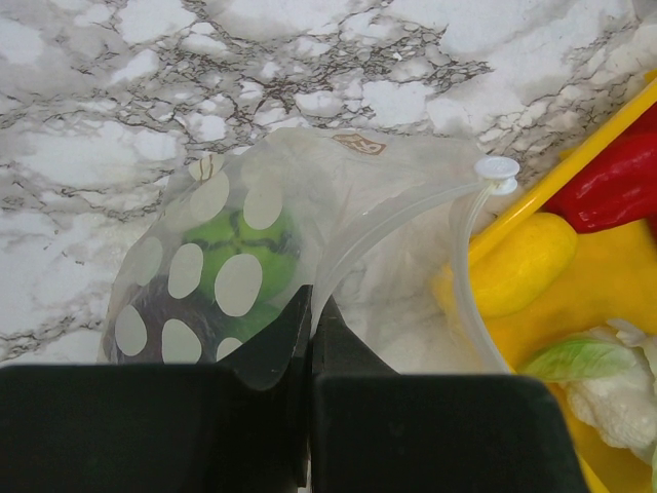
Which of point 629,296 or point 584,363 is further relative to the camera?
point 629,296

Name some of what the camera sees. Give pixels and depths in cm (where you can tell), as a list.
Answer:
- green toy fruit [241,247]
- rigid yellow tray [575,154]: 31.0 cm

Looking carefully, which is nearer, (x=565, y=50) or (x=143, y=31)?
(x=143, y=31)

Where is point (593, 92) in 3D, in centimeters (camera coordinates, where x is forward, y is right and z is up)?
(38.4, 25.4, 15.3)

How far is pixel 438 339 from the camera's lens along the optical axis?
349 millimetres

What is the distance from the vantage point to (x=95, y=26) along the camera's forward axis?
30.8cm

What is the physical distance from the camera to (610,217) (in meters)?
0.321

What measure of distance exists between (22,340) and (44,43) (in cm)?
22.4

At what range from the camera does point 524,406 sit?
1.22 inches

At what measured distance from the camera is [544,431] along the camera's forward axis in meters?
0.030

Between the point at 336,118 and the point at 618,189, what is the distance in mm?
234

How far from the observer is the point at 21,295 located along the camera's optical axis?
294mm

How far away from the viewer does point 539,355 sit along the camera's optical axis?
339 millimetres

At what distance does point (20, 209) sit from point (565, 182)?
0.411m

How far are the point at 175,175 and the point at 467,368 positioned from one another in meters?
0.293

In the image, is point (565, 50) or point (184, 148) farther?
point (565, 50)

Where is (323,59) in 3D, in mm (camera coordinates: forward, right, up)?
(338, -6, 163)

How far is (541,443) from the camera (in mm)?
29
